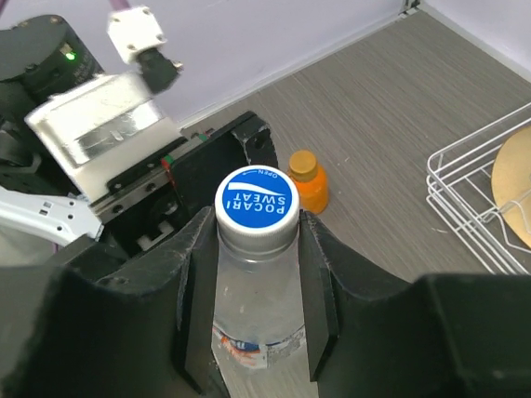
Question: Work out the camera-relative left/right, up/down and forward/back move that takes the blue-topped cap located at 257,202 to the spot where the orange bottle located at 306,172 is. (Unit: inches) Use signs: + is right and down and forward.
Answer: +2.2, -0.5, +14.7

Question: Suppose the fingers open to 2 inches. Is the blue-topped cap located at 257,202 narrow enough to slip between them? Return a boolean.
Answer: true

